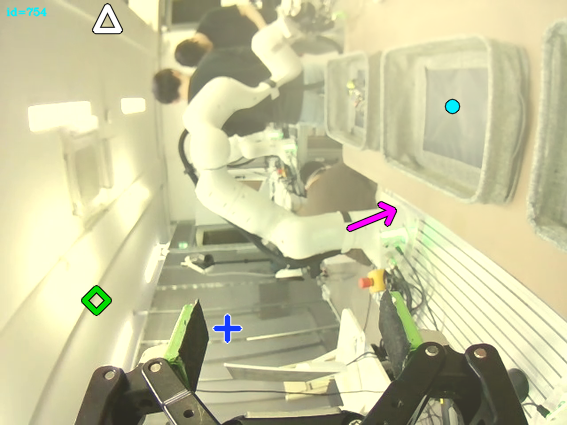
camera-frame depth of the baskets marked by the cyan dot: 0.47 m
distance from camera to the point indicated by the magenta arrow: 0.95 m
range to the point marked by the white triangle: 2.85 m
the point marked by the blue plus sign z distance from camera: 3.96 m
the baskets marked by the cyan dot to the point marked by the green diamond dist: 3.02 m
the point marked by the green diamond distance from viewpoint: 2.57 m
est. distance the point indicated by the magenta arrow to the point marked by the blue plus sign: 3.47 m
